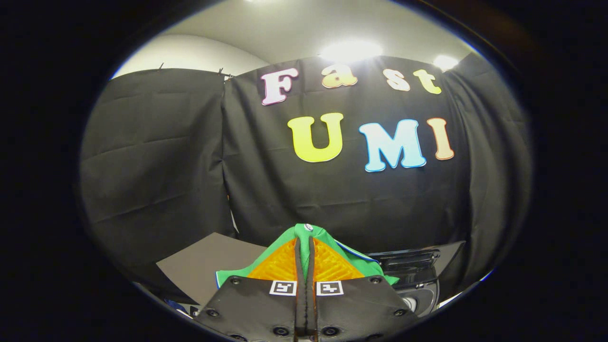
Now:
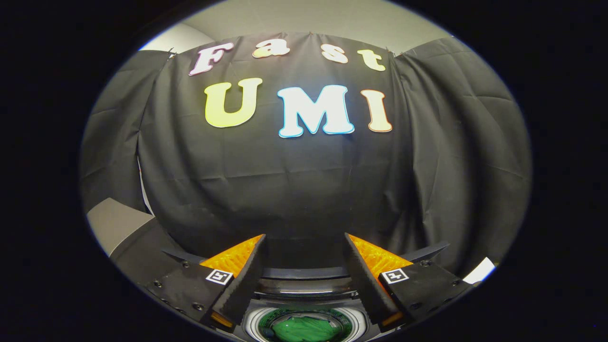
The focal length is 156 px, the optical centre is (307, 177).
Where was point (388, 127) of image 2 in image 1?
[451, 154]
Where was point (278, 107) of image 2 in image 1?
[361, 143]
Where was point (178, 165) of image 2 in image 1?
[271, 193]
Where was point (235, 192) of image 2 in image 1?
[329, 217]
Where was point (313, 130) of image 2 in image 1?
[394, 165]
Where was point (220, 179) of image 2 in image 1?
[314, 207]
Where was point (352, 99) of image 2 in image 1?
[421, 132]
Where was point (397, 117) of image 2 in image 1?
[457, 140]
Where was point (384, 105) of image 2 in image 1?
[447, 132]
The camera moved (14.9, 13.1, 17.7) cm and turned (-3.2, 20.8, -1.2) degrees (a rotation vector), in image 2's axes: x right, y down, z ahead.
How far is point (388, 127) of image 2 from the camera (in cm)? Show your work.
Match in image 1: (451, 154)
Lens distortion: too large to triangulate
Depth ≈ 76.3 cm
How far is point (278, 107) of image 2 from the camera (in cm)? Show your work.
Match in image 1: (361, 143)
Lens distortion: too large to triangulate
Depth ≈ 68.7 cm
